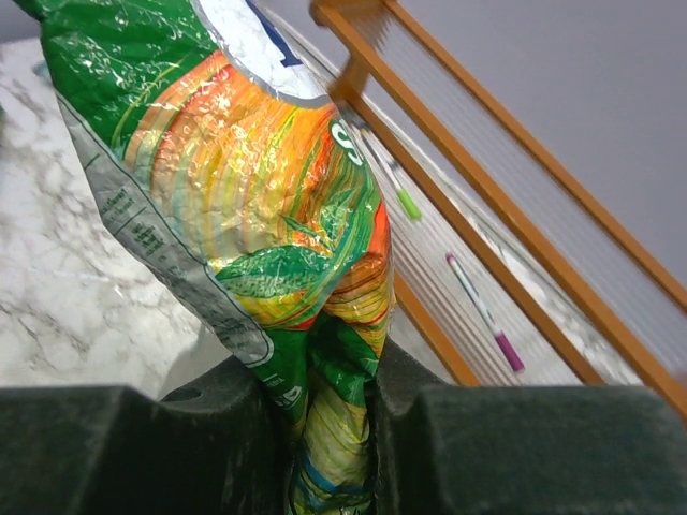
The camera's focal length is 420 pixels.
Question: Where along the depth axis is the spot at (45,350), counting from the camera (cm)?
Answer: 46.2 cm.

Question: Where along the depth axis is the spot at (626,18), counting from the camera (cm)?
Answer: 49.0 cm.

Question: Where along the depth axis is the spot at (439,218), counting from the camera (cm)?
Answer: 49.8 cm.

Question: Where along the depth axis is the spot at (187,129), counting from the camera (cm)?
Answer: 6.6 cm.

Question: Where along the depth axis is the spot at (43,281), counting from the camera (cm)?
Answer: 49.9 cm.

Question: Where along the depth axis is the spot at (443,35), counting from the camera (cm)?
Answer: 66.5 cm.

